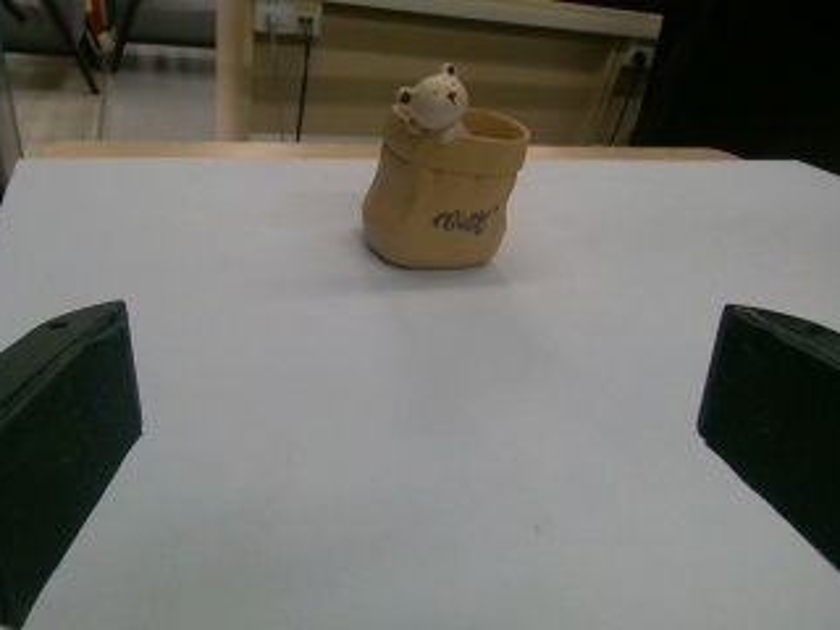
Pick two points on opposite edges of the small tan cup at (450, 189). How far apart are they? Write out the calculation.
Real size: about 7.3 cm
Endpoints: (377, 170), (504, 204)
Size in pixels = sqrt((504 - 377)^2 + (204 - 170)^2) = 131 px
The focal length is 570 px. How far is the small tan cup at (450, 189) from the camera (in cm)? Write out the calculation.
Distance from the camera = focal length * real size / size in pixels = 570 * 7.3 / 131 = 31.8 cm
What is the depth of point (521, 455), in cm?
21.8
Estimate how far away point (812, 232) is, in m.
0.465
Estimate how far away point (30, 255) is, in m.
0.294
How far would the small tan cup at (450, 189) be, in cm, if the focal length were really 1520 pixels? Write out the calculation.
Distance from the camera = focal length * real size / size in pixels = 1520 * 7.3 / 131 = 84.7 cm
